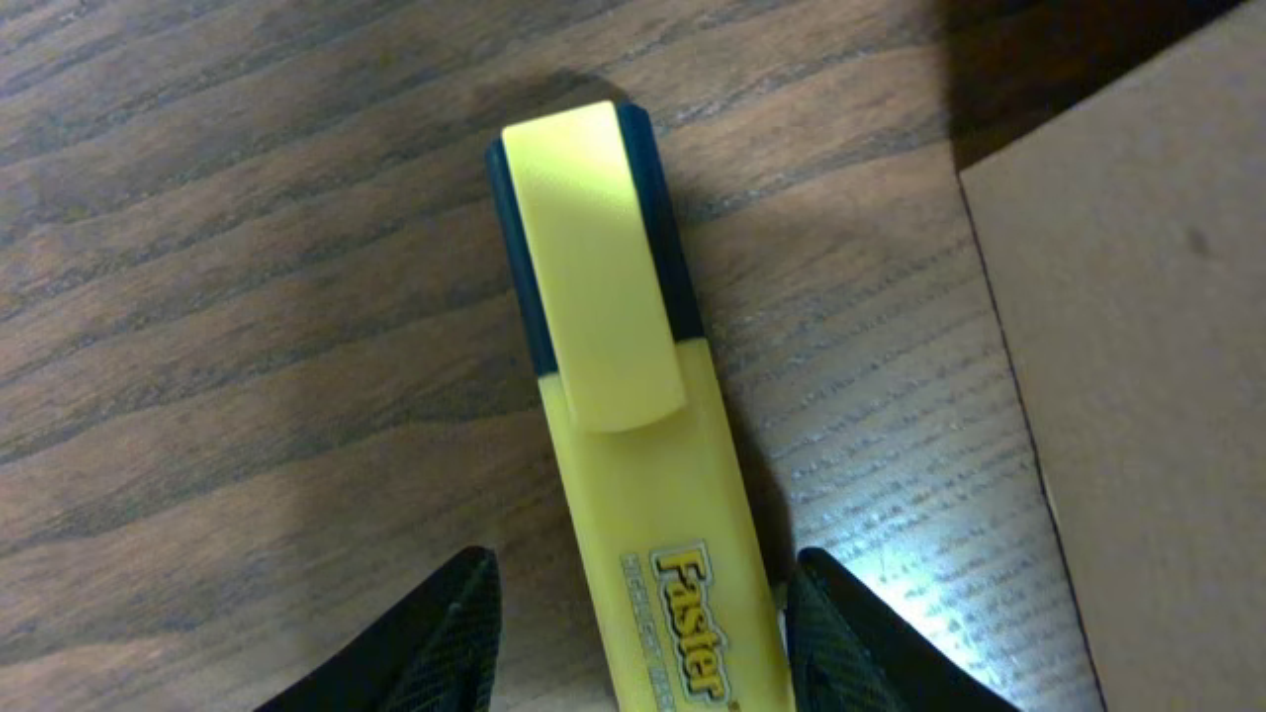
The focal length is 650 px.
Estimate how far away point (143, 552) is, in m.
0.105
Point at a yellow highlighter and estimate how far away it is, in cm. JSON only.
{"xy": [630, 394], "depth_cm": 8.4}
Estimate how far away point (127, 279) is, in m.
0.103
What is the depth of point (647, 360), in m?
0.083
